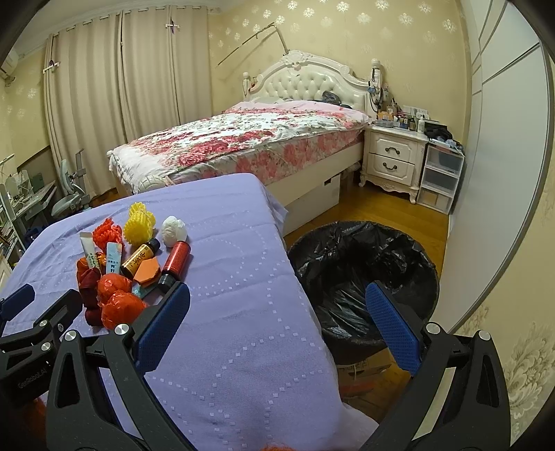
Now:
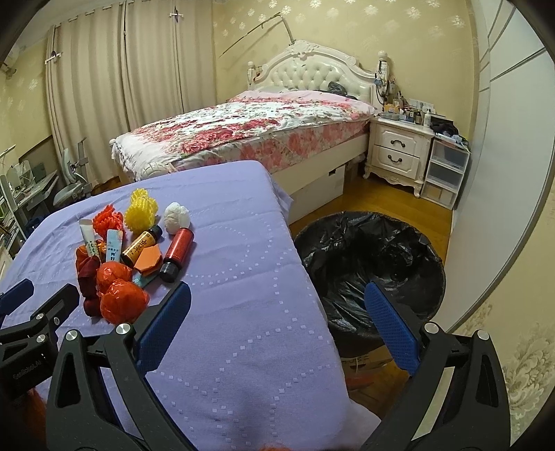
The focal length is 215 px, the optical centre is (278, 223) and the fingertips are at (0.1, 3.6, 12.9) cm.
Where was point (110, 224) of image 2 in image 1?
[110, 237]
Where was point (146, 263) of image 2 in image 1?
[145, 275]
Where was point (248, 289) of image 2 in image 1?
[243, 299]
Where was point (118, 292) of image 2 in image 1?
[118, 303]
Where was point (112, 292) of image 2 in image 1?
[113, 303]
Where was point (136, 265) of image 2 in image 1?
[136, 277]
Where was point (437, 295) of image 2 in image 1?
[431, 300]
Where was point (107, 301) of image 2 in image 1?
[108, 312]
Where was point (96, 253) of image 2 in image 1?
[96, 265]
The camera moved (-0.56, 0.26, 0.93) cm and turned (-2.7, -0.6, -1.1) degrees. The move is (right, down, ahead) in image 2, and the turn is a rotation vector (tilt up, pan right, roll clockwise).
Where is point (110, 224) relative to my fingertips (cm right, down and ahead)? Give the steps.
Match in image 1: (110, 237)
Lens distortion: too large to triangulate
Depth by eye ≈ 22.9 cm
Right of the camera ≈ -23.1 cm
Down from the camera ≈ 0.1 cm
Offset = (right, down, depth) − fingertips = (-23.1, 0.1, 22.9) − (0.1, 3.6, 12.9) = (-23.2, -3.5, 10.0) cm
If I closed now, would that point be between the fingertips? no
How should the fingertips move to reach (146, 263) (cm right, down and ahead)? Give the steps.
Match in image 1: (145, 275)
Lens distortion: too large to triangulate
Depth by eye ≈ 20.3 cm
Right of the camera ≈ -14.6 cm
Down from the camera ≈ 4.4 cm
Offset = (right, down, depth) − fingertips = (-14.6, 4.4, 20.3) − (0.1, 3.6, 12.9) = (-14.7, 0.8, 7.4) cm
If I closed now, would that point be between the fingertips? no
